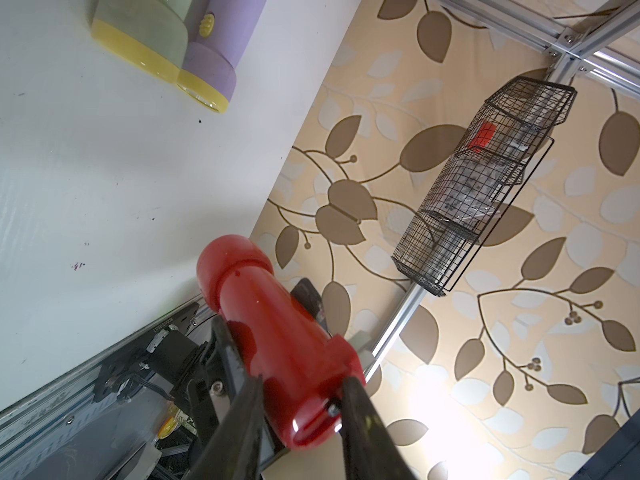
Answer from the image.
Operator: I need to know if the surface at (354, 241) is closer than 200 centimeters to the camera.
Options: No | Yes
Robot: Yes
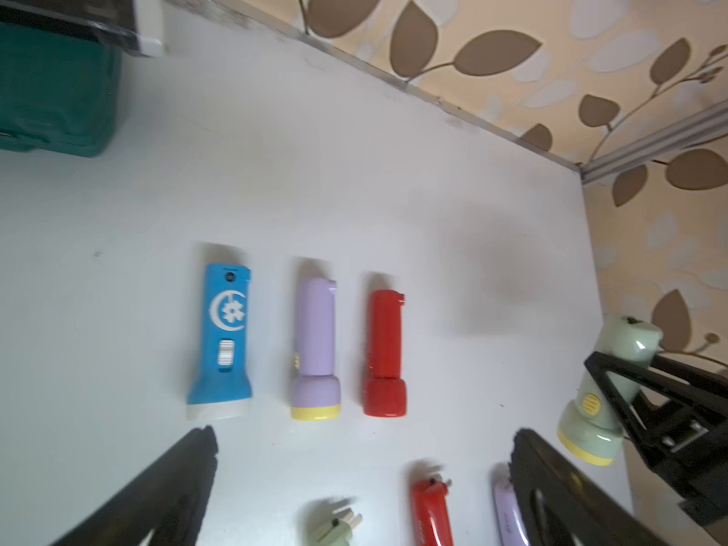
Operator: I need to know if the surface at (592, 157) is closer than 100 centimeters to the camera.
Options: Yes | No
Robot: Yes
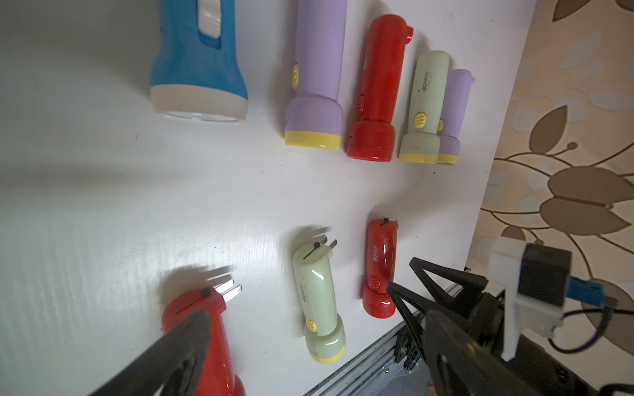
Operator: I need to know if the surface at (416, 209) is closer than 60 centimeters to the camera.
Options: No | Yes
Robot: Yes
